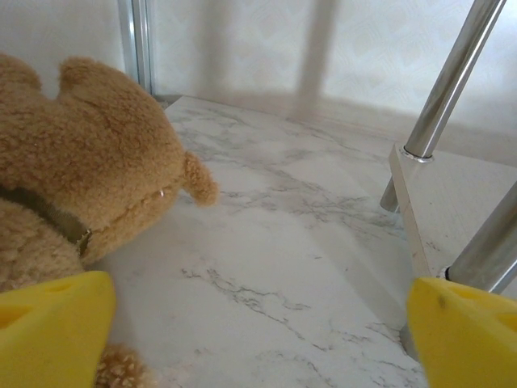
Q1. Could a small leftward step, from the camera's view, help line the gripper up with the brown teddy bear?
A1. yes

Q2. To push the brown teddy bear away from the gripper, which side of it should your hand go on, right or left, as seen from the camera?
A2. right

